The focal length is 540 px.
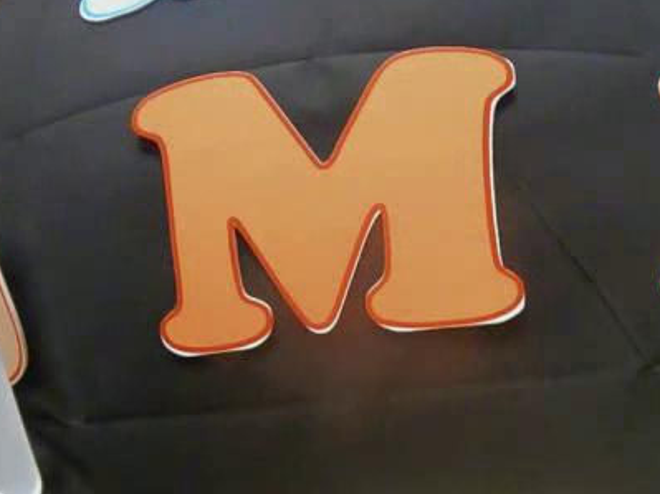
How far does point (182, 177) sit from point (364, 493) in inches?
17.77

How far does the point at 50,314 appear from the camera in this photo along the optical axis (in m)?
0.565

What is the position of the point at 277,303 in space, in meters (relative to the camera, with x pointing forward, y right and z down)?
(0.540, -0.055, 0.063)

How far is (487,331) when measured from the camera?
1.726ft

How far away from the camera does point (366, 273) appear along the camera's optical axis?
530 millimetres

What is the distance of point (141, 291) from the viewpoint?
0.551 meters

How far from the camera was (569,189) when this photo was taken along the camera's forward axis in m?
0.508

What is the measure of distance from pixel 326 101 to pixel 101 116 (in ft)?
0.847

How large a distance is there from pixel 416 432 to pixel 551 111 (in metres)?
0.424

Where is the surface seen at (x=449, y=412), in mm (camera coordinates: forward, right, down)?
(535, 128, 204)

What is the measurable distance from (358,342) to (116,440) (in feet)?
1.107

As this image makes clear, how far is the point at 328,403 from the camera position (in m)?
0.547

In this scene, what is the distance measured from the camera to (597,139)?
1.641 ft

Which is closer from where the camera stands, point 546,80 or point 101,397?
point 546,80

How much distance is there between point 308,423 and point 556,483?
0.314m

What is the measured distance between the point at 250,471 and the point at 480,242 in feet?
1.289

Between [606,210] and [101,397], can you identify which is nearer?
[606,210]

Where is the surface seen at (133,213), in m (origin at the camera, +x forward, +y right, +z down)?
(0.545, -0.214, -0.053)

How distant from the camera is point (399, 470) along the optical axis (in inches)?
21.45

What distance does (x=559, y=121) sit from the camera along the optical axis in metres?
0.503
